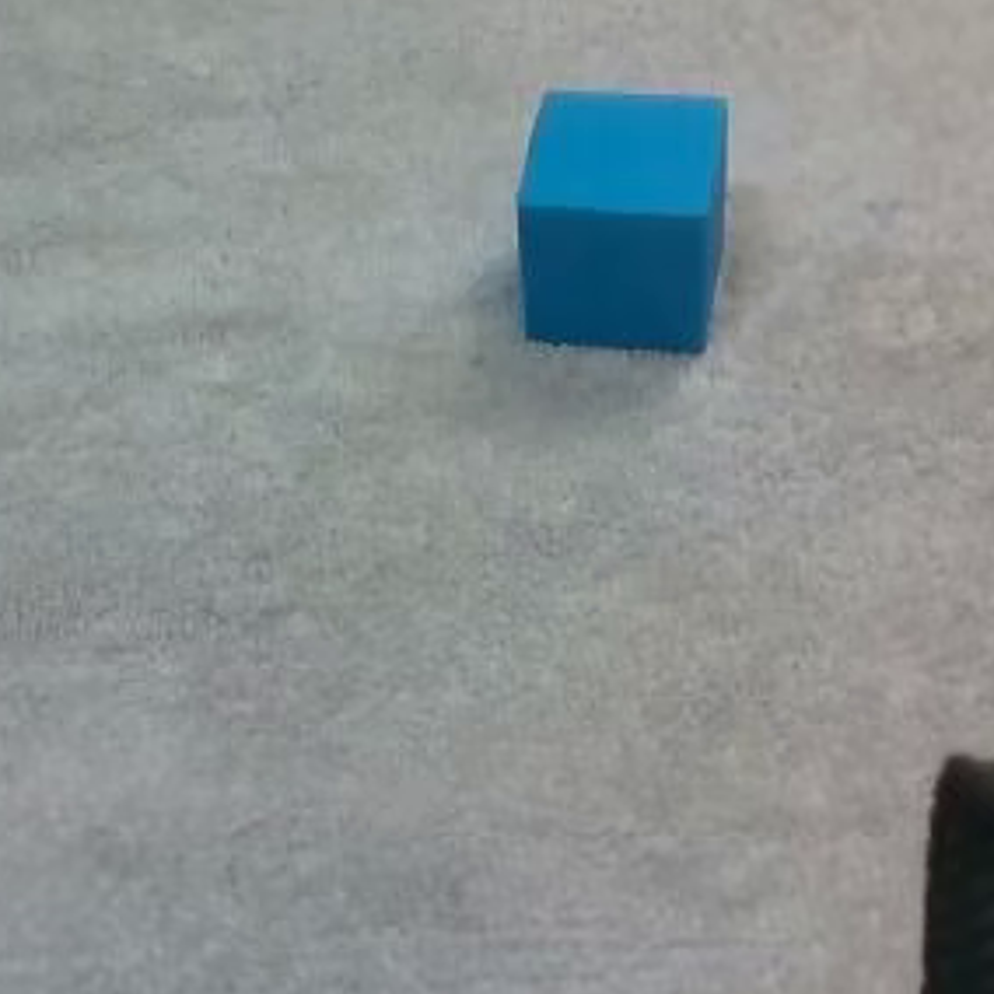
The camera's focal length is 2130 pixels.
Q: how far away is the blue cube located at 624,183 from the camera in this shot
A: Roughly 44.5 centimeters from the viewpoint.
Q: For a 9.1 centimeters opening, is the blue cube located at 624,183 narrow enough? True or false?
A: true
